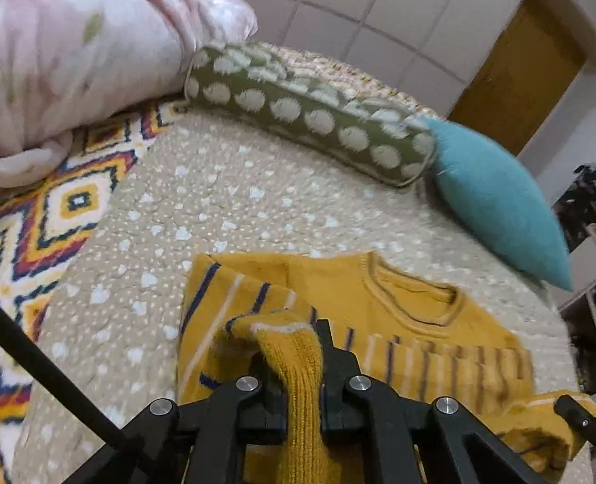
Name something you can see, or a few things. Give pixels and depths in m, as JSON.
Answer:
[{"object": "plain teal cushion", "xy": [488, 196], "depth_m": 0.357}, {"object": "olive bolster", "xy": [306, 110], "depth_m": 0.366}]

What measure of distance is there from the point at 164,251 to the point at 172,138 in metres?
0.190

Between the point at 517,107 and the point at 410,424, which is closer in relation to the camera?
the point at 410,424

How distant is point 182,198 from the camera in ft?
0.908

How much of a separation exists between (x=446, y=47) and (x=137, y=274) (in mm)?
2167

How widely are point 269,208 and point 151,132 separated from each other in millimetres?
217

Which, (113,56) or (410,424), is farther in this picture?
(113,56)

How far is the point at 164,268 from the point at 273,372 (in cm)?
16.6

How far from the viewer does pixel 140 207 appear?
0.816ft

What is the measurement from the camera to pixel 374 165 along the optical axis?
39.5 centimetres

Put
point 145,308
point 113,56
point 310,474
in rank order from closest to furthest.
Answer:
point 310,474 → point 145,308 → point 113,56

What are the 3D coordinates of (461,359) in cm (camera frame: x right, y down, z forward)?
(16.6, 11.8, 23.2)

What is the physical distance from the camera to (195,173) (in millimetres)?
307

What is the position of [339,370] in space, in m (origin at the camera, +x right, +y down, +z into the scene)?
(0.015, 0.047, 0.095)

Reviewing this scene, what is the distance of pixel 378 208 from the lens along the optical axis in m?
0.386

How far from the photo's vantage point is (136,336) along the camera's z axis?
6.83 inches

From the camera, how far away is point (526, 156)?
233.2 cm

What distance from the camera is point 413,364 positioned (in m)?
0.204
